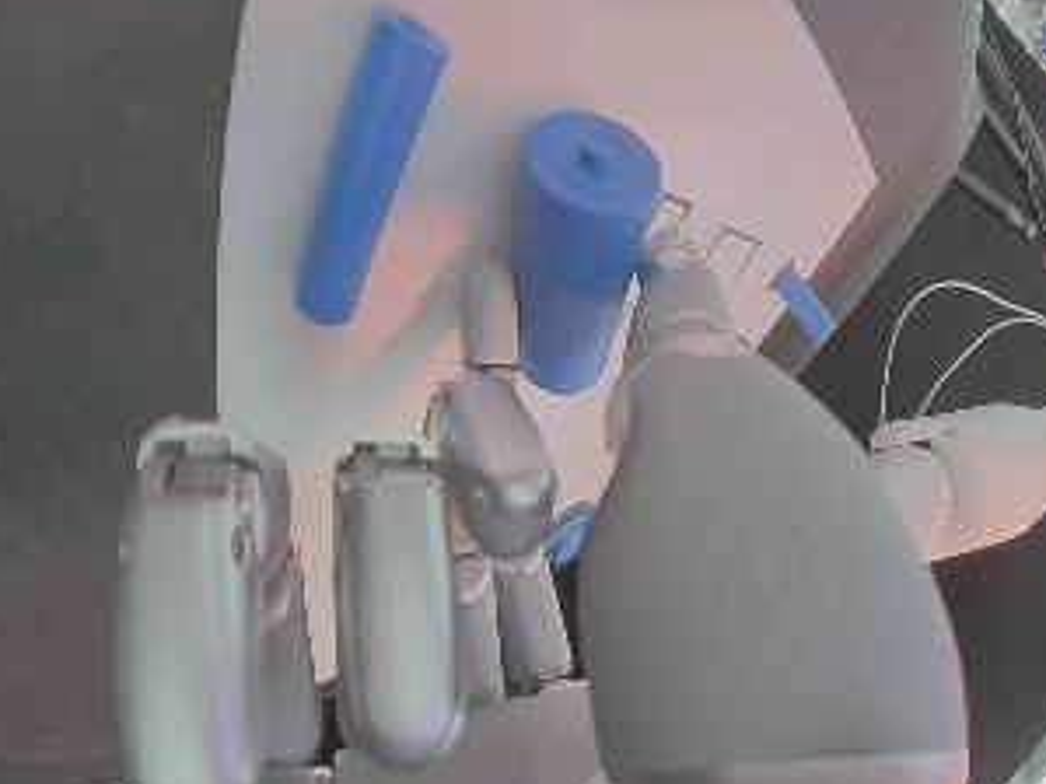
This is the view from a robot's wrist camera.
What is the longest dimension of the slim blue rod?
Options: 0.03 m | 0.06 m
0.06 m
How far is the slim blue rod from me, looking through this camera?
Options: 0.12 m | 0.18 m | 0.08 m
0.08 m
